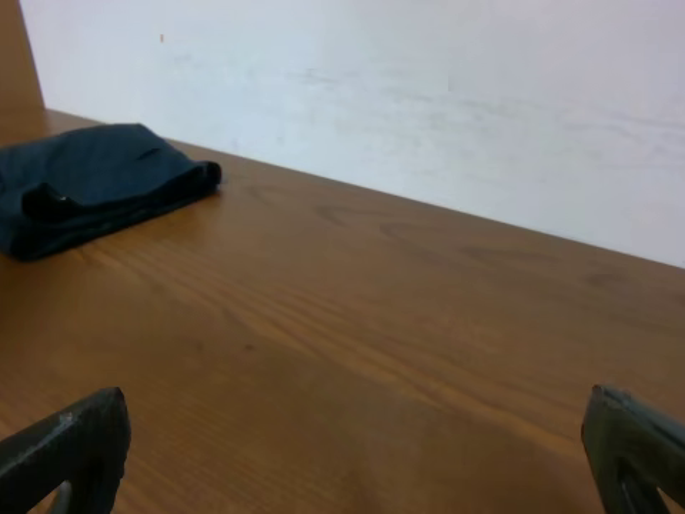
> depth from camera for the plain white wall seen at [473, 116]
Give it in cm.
55.8 cm
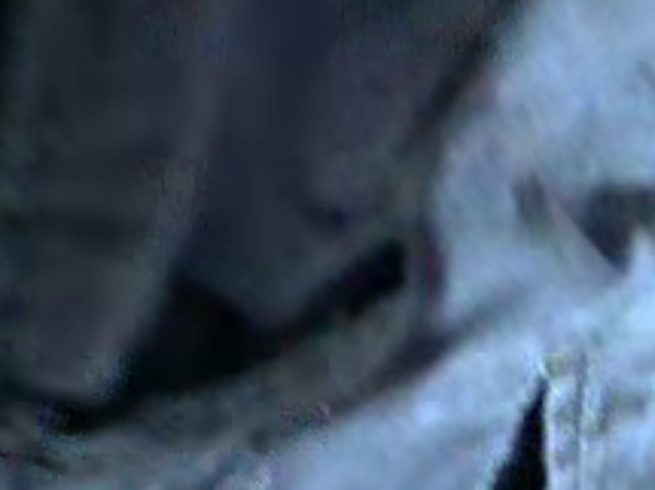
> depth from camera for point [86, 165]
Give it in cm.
9.3 cm
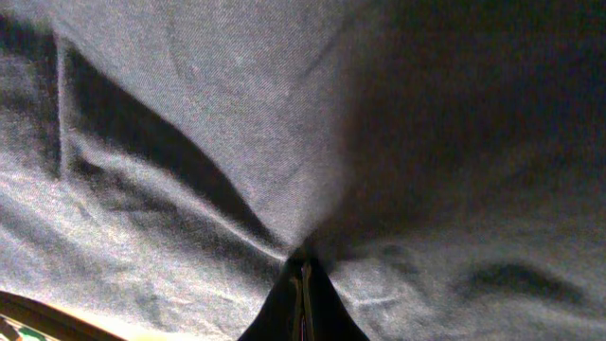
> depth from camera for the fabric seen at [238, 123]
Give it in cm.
9.0 cm
